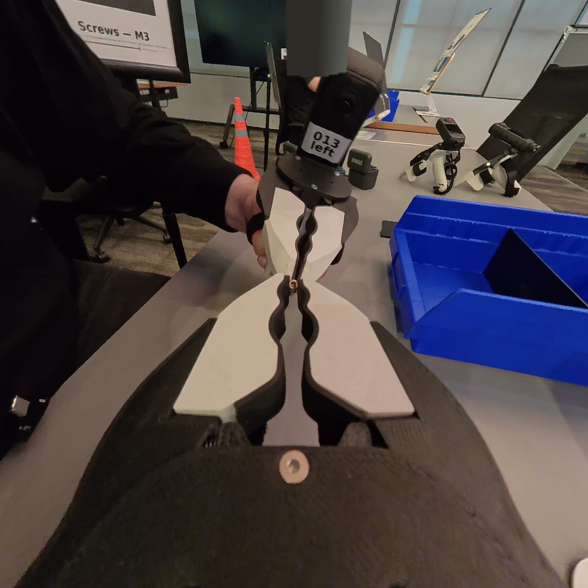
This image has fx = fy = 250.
Range to the point at x=414, y=200? In meters, please. -> 0.352 m.
What's the camera depth reading for the point at x=568, y=83? In meters, please. -> 0.834 m.
The point at x=537, y=177 — depth? In meters, please. -> 3.359 m.
Check whether the point at x=78, y=292 lies at a greater depth than the point at x=23, y=92. Answer yes or no. -> Yes.
Of the point at x=122, y=78 and the point at x=351, y=327, which lies nearer to the camera? -> The point at x=351, y=327.
